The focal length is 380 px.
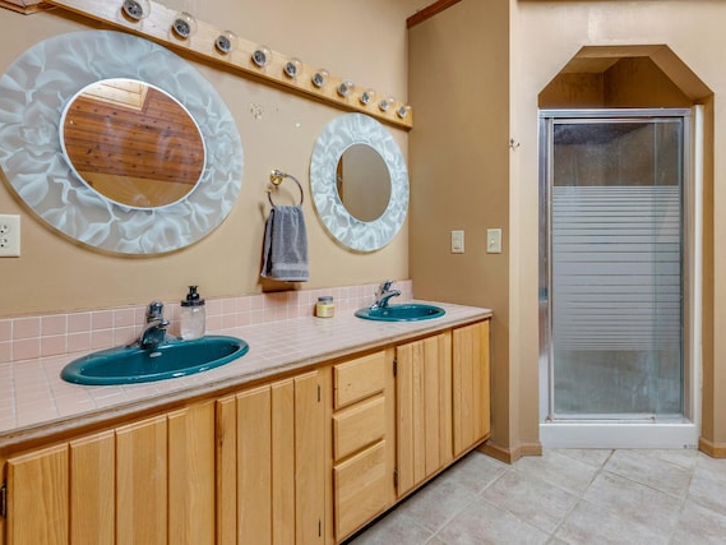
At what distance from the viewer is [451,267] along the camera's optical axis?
2163 mm

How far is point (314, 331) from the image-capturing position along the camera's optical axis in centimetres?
152

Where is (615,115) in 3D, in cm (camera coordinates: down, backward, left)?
(-87, -211, -140)

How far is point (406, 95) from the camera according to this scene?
7.70 ft

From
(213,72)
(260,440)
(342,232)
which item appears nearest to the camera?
(260,440)

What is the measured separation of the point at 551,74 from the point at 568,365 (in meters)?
1.59

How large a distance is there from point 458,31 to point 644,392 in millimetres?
2293

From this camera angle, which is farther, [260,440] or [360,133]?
[360,133]

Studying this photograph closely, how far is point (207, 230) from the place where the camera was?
1.49 m

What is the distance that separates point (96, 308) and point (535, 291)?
1958 millimetres

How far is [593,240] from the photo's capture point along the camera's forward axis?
2.13m

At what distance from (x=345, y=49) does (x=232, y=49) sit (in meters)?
0.70

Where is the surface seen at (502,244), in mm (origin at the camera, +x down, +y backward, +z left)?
(-144, -1945, -712)

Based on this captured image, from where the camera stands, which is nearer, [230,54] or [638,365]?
[230,54]

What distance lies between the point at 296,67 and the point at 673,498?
2504 millimetres

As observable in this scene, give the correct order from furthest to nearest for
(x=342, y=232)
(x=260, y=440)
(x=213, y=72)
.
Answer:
(x=342, y=232), (x=213, y=72), (x=260, y=440)

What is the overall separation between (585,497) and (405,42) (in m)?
2.58

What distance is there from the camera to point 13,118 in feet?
3.62

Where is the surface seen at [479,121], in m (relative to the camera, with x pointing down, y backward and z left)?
(-0.80, -2.03, -0.62)

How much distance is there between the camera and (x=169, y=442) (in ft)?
2.92

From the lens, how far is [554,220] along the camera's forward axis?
2.12m

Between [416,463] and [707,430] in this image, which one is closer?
[416,463]

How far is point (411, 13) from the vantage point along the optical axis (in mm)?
2362
